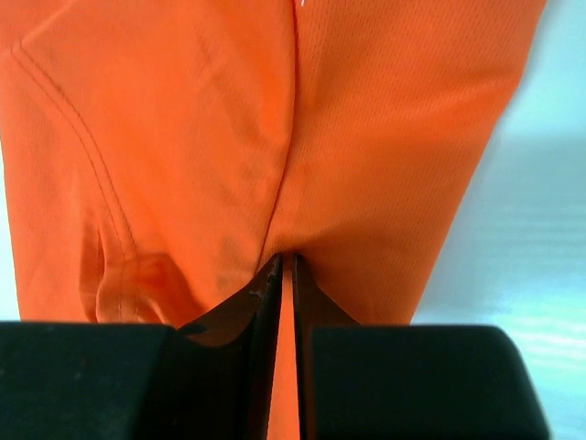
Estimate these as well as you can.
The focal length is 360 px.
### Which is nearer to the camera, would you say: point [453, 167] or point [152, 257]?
Pretty sure it's point [453, 167].

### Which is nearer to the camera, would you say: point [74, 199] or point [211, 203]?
Pretty sure it's point [211, 203].

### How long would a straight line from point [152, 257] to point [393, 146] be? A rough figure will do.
I'd say 126 mm.

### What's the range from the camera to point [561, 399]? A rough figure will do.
129 mm from the camera.

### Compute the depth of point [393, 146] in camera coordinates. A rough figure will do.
Approximately 122 mm.

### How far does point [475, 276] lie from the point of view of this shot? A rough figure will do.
About 127 mm.

